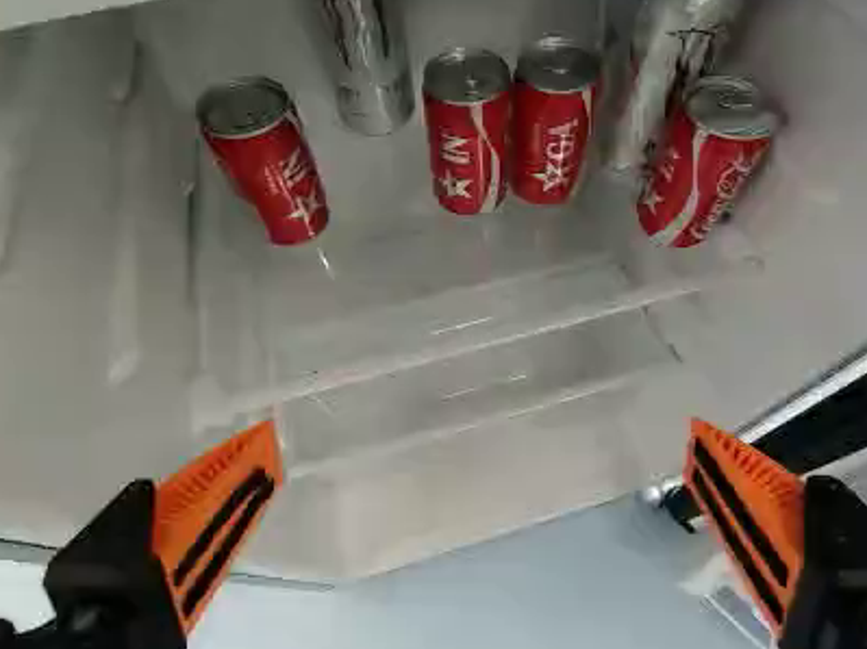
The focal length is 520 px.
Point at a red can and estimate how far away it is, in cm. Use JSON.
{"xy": [250, 126], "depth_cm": 30.3}
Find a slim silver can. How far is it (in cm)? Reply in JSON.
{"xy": [361, 27], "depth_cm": 35.8}
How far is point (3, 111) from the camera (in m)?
0.214
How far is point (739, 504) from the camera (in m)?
0.144
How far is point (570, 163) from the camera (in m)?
0.366
